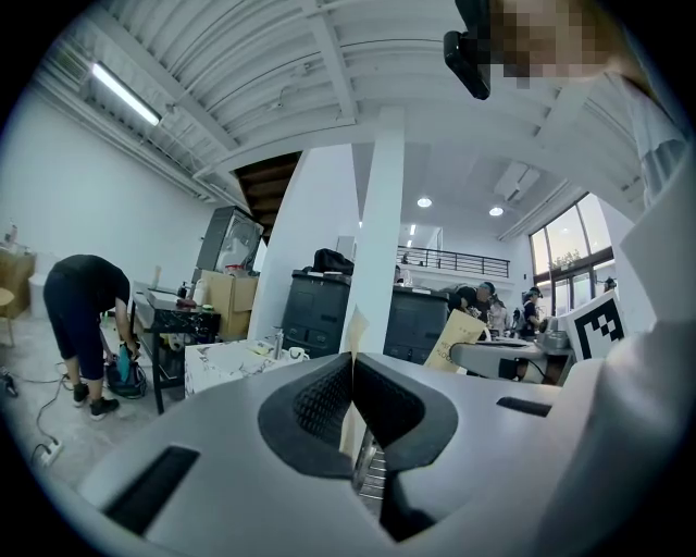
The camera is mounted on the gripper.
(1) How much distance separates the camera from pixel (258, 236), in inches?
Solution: around 86.1 inches
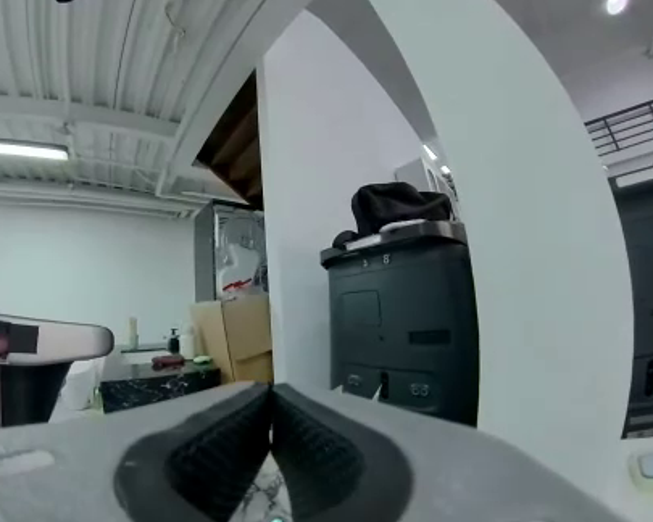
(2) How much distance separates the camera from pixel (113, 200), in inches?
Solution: around 91.8 inches
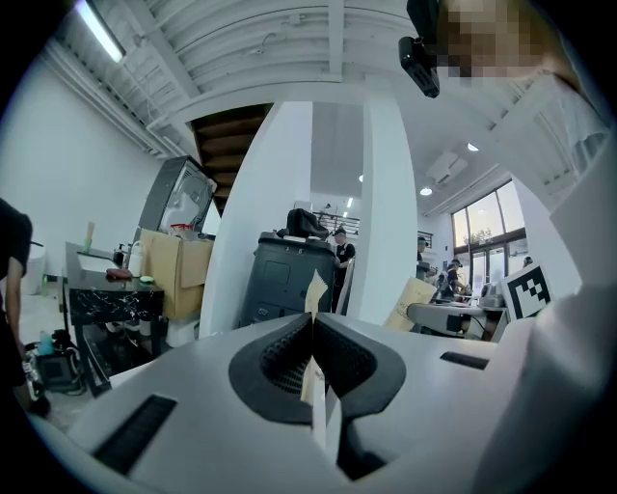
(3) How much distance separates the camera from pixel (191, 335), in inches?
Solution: around 27.5 inches
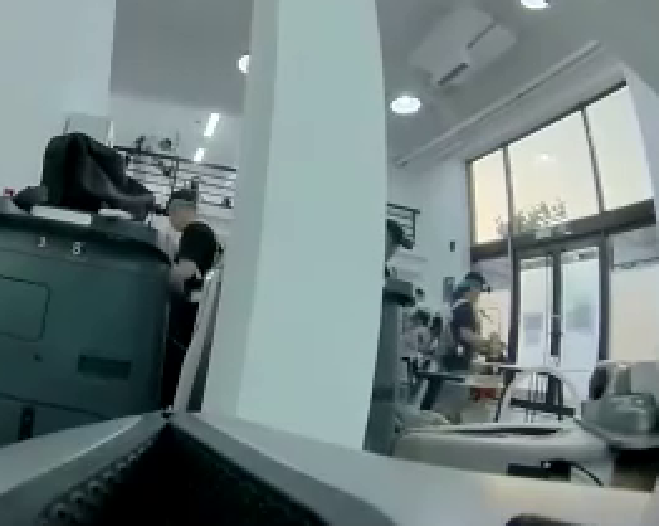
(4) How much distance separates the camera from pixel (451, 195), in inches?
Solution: around 317.3 inches
